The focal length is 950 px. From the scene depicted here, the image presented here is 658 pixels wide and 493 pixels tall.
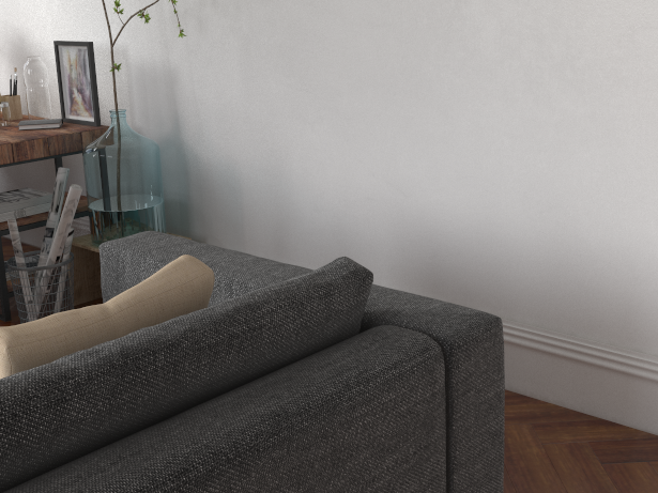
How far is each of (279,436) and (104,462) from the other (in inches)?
11.2

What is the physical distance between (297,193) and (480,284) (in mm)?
877

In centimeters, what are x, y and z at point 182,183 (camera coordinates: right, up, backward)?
(-64, 28, -418)

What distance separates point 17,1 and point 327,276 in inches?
138

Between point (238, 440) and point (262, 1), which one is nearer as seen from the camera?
point (238, 440)

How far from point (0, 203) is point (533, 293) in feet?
7.44

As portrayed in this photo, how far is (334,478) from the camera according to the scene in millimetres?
1681

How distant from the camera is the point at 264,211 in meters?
3.85

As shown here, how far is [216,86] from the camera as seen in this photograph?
3875 millimetres

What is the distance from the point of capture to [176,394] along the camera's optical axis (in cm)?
160

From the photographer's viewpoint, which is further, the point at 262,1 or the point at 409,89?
the point at 262,1

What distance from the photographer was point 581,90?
276 centimetres

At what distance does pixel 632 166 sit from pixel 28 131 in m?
2.63

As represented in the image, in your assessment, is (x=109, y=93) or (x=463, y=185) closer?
(x=463, y=185)

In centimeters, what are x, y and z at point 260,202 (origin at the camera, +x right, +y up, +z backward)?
(-28, 18, -385)

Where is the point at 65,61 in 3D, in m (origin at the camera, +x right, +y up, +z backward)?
(-1.18, 0.83, -4.26)

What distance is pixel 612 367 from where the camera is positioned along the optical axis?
2886 mm

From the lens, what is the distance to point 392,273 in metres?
3.45

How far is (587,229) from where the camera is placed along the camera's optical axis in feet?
9.37

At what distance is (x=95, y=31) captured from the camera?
437cm

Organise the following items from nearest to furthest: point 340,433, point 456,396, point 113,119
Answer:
1. point 340,433
2. point 456,396
3. point 113,119

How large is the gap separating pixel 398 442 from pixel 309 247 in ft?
6.41

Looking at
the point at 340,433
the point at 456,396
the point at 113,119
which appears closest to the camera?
the point at 340,433
